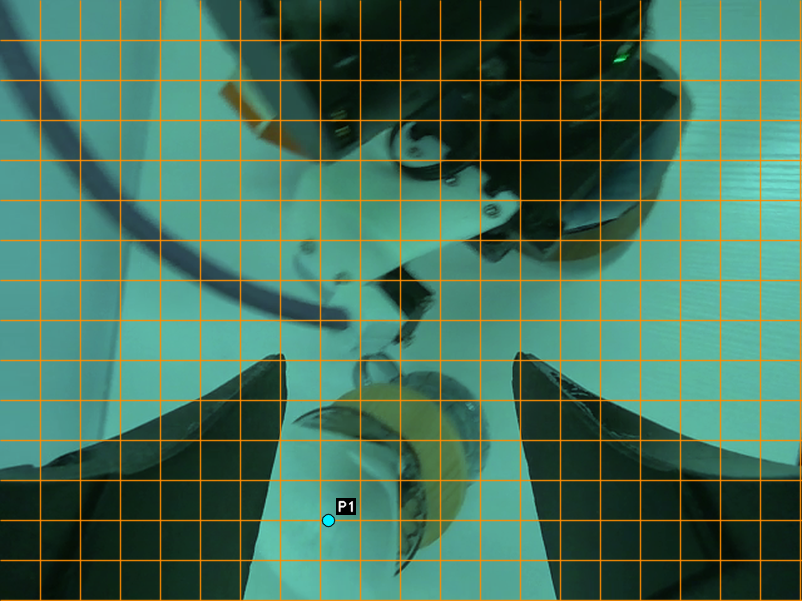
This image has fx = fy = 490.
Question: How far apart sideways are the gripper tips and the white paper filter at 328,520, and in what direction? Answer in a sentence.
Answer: The sideways correction needed to align the end effector with the white paper filter at 328,520 is 1.8 in to the left.

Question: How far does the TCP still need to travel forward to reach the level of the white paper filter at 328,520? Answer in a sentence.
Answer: Along the tool axis, the white paper filter at 328,520 sits beyond the tool tip by 0.4 in.

